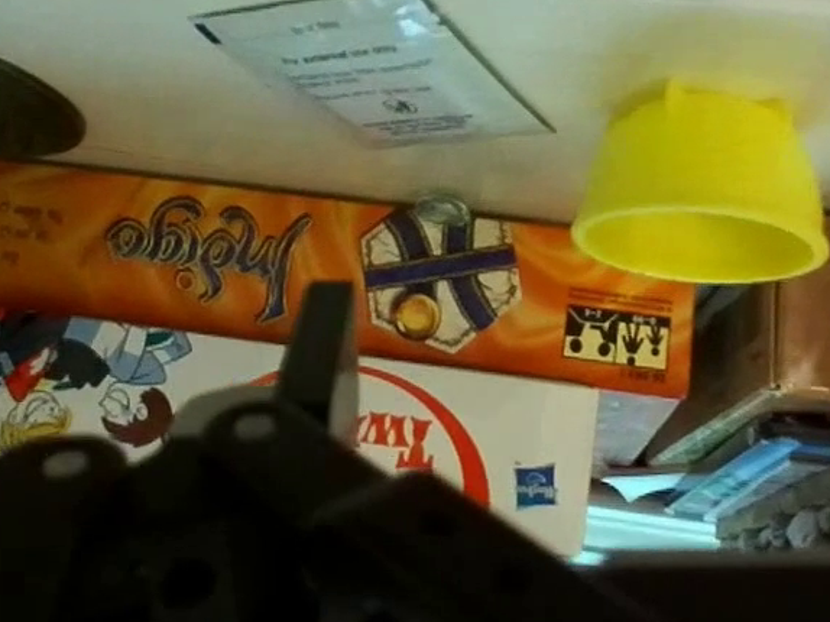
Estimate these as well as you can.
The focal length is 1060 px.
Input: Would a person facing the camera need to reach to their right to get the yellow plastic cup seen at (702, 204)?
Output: no
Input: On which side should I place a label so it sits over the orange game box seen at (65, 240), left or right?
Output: left
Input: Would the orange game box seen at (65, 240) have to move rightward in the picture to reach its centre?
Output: yes
